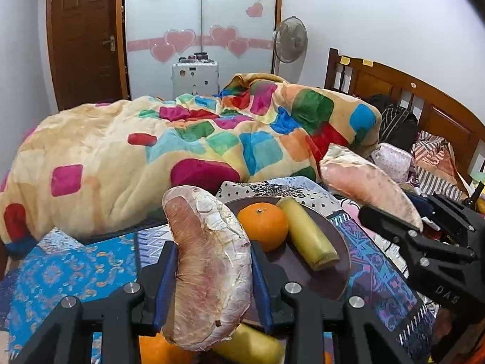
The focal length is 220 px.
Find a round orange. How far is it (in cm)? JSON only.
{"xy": [264, 223], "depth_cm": 23.3}
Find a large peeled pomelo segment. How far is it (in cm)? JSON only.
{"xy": [211, 296], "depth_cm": 10.0}
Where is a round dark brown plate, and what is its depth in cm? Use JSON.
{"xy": [329, 283], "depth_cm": 20.1}
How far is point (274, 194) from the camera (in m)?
0.359
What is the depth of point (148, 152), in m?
0.518
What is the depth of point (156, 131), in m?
0.657
